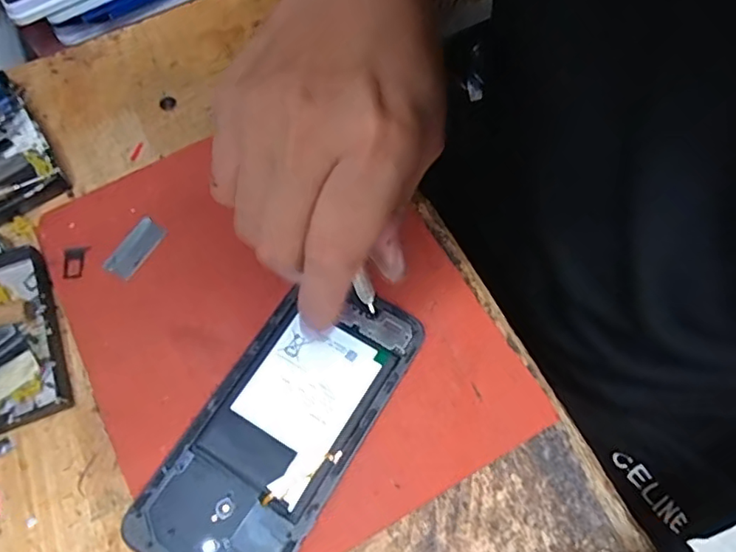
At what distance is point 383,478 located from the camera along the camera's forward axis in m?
0.283

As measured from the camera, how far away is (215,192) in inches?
9.17

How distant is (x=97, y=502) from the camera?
287 millimetres

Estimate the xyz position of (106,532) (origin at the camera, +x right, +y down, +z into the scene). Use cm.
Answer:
(-12.8, 12.5, 28.2)

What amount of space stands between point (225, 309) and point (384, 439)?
112mm

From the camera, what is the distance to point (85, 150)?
14.69 inches

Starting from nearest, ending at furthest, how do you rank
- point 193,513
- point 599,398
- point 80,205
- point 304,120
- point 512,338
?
point 304,120, point 193,513, point 512,338, point 80,205, point 599,398

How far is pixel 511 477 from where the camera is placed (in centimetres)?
28.7

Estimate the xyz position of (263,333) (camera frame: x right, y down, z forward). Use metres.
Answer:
(-0.056, 0.031, 0.309)

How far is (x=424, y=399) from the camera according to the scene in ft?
0.979

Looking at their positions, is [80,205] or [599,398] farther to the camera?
[599,398]

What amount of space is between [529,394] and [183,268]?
0.203 metres

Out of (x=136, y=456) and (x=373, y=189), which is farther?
(x=136, y=456)

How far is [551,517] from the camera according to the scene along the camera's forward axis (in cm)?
27.9

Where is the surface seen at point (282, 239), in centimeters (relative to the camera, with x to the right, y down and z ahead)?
(-3.2, -1.4, 21.4)

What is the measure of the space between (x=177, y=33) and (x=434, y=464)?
1.111 ft

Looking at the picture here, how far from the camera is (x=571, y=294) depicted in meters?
0.339

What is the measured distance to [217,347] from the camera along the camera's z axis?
0.312 meters

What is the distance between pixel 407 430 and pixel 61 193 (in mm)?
256

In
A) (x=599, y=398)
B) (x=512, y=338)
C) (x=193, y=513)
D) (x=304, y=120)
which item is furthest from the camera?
(x=599, y=398)

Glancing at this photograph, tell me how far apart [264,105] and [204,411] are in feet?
0.532

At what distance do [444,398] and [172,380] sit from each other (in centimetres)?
14.4

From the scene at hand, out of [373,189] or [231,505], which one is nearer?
[373,189]
